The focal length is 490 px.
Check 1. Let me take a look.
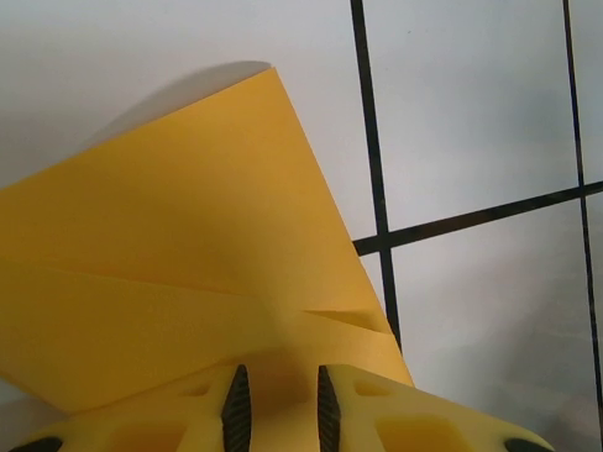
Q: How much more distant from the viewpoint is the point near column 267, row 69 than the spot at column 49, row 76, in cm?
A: 2.3 cm
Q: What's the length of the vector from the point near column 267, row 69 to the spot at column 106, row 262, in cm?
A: 5.0 cm
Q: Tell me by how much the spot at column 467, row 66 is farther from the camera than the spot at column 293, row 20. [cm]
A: 3.5 cm
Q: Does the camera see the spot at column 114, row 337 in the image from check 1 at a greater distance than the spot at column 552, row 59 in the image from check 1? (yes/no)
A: no
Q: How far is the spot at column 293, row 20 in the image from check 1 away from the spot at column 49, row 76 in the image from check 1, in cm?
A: 5.2 cm
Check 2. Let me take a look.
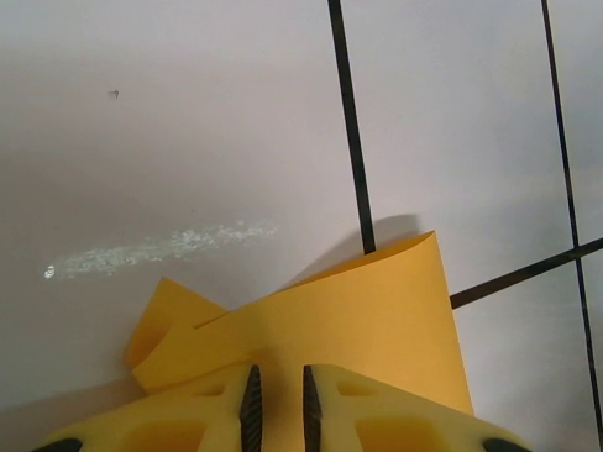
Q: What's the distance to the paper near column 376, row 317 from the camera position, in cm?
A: 11.4 cm
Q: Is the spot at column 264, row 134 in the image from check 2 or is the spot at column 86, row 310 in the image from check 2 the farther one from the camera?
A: the spot at column 264, row 134 in the image from check 2
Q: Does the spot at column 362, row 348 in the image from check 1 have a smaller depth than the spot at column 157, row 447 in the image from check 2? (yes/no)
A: no
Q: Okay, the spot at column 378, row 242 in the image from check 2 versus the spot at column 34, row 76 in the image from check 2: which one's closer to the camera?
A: the spot at column 34, row 76 in the image from check 2
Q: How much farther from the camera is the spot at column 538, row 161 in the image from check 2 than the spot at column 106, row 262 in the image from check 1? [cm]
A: 8.6 cm
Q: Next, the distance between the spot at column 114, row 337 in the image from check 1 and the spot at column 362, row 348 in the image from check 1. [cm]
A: 5.7 cm
